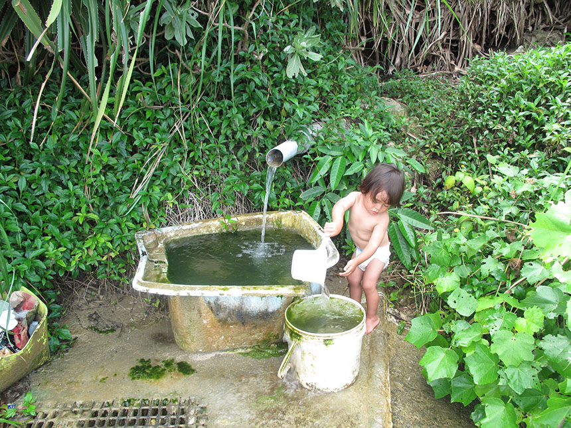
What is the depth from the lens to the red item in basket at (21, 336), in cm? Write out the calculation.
Opposite edges: (18, 323), (23, 347)
Physical span across the view ≈ 12.2 cm
Span in pixels = √((23 − 18)² + (347 − 323)²) = 25 px
Focal length ≈ 410 px
Depth = focal length × physical span ÷ span in pixels = 410 × 12.2 ÷ 25 = 200.1 cm
